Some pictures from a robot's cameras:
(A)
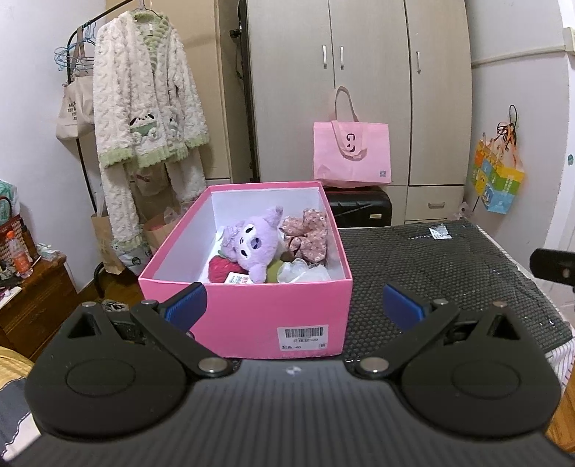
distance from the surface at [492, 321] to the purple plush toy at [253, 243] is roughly 30.9 centimeters
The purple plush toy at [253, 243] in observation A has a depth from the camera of 35.8 centimeters.
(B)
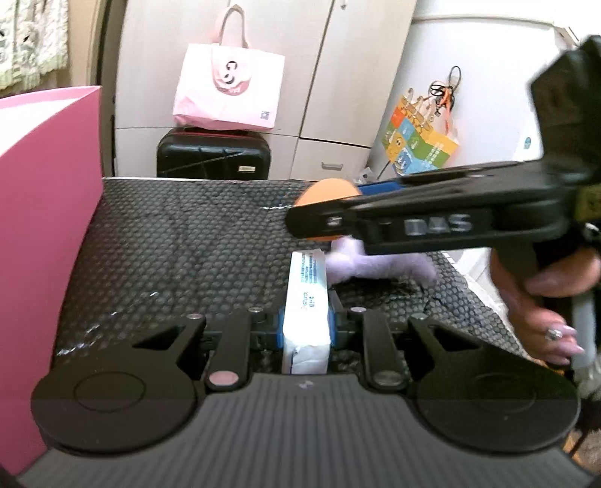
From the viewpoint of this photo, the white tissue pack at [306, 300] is 11.6 centimeters away.
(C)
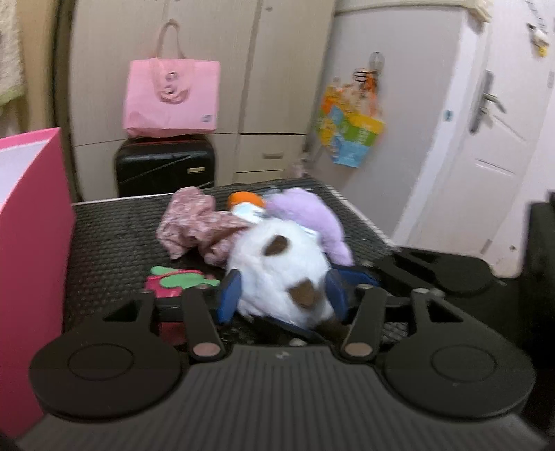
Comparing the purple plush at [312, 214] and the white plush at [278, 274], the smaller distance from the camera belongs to the white plush.
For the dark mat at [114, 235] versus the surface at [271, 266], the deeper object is the dark mat at [114, 235].
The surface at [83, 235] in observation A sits 121.2 centimeters from the camera.
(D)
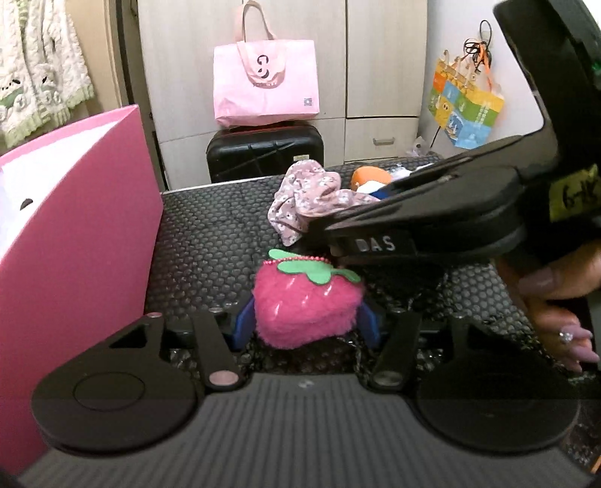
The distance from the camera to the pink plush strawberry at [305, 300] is 12.7 centimeters.
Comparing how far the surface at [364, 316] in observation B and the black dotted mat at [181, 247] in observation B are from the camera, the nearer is the surface at [364, 316] in observation B.
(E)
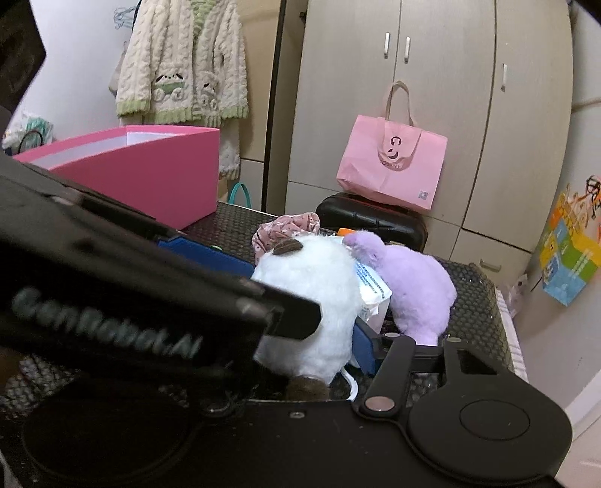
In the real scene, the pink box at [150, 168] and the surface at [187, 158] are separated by 5.5 centimeters, point to point.
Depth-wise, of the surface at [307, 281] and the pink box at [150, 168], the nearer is the surface at [307, 281].
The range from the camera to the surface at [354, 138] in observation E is 83.4 centimeters.
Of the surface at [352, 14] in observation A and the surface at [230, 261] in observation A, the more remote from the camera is the surface at [352, 14] in observation A.
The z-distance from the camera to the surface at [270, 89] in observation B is 76.8 centimeters.
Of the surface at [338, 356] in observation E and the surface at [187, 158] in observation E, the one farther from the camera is the surface at [187, 158] in observation E.
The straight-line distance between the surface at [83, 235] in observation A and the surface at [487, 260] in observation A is 169.7 centimeters.
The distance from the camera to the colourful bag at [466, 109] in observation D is 62.4 centimeters.
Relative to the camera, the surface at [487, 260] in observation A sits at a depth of 40.2 centimeters.
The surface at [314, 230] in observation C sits 23.0 centimeters from the camera.
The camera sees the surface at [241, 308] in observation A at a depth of 24.1 centimeters.
